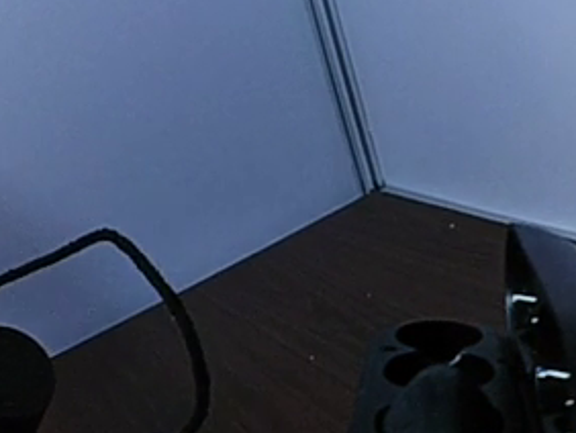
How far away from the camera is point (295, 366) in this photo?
26.04 inches

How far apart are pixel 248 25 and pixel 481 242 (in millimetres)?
432

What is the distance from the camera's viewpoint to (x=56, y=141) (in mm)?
835

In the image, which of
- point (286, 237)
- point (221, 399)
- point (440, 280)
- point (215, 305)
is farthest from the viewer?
point (286, 237)

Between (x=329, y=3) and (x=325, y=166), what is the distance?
0.791 ft

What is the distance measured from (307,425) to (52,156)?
1.557ft

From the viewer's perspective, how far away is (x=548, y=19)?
63.5cm

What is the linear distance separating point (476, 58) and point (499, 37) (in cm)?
4.9

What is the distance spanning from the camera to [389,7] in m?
0.852

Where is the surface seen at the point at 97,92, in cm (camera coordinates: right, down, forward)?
(-24.5, -14.9, 85.0)

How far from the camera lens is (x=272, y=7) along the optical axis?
0.940 meters

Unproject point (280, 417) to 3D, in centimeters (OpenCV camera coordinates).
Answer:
(-1.0, 17.6, 59.4)

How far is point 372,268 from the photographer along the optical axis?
79.5 cm

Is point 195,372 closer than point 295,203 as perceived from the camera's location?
Yes

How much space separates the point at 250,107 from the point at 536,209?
413 millimetres

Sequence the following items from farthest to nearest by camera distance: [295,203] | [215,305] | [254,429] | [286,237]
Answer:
[295,203] → [286,237] → [215,305] → [254,429]

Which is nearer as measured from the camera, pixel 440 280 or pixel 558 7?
pixel 558 7

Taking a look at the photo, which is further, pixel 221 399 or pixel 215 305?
pixel 215 305

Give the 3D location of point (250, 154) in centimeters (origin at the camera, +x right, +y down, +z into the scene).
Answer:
(-5.3, -8.6, 96.7)

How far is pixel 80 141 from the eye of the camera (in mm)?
850

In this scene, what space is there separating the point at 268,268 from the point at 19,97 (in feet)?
1.232

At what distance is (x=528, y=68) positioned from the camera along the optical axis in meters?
0.687

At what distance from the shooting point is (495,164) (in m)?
0.798
